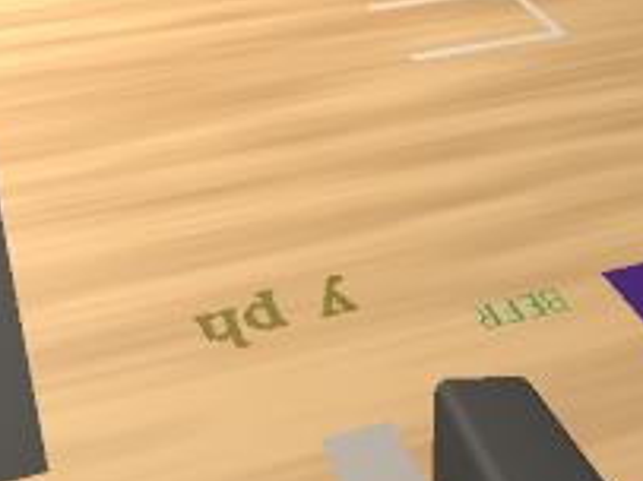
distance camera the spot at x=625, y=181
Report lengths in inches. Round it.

About 7 in from the camera.

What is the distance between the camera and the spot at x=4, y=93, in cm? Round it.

Depth: 18 cm.

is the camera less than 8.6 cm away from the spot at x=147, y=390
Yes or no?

No.

